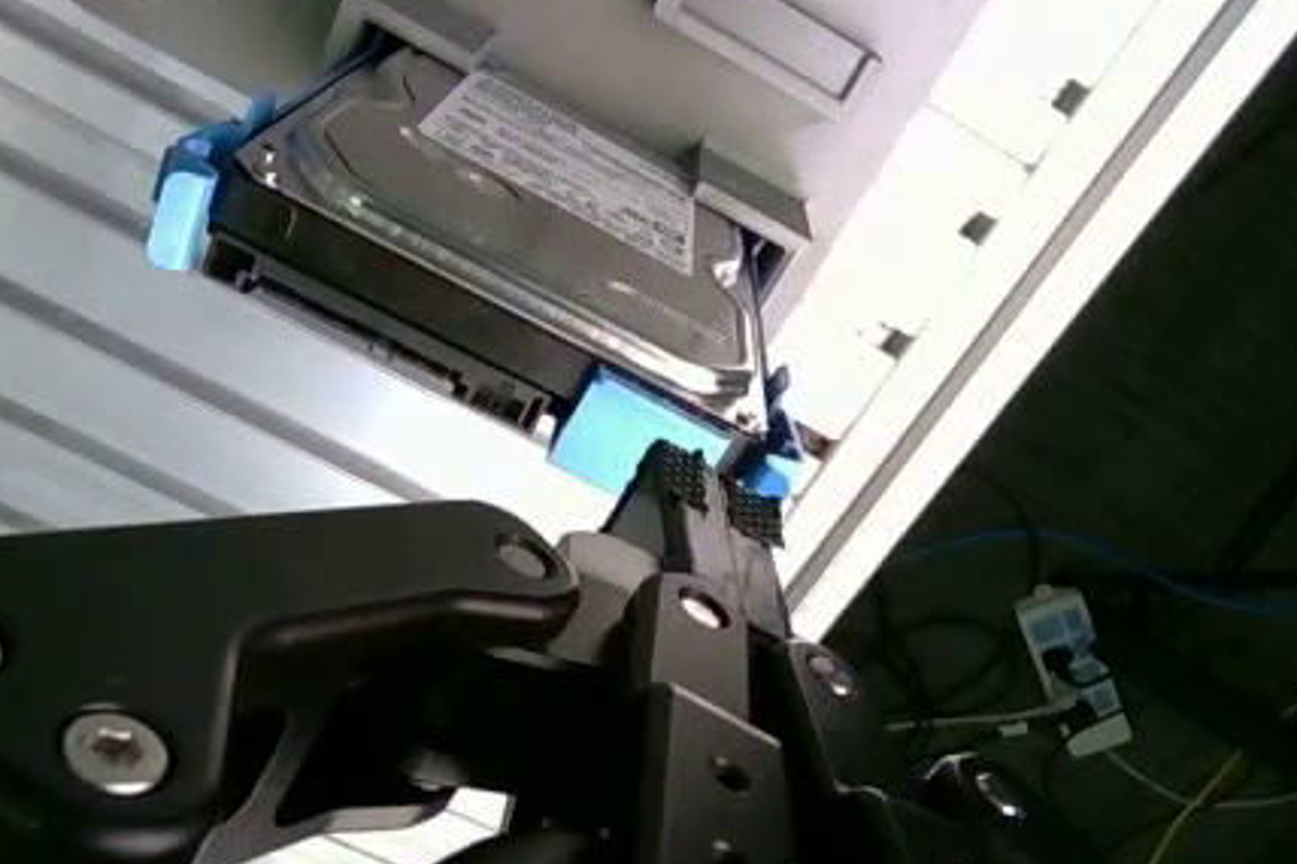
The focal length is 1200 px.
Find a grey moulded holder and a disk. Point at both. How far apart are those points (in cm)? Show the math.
Grey moulded holder: pixel (859, 65), depth ≈ 30.1 cm
Disk: pixel (513, 201), depth ≈ 22.7 cm
Offset across the image ≈ 10.0 cm
Depth offset = 30.1 − 22.7 = 7.4 cm
Straight-line distance = √(offset across the image² + depth offset²) = √(10.0² + 7.4²) = 12.4 cm
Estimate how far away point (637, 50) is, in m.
0.309
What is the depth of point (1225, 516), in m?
1.242
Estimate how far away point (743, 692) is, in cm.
11.3
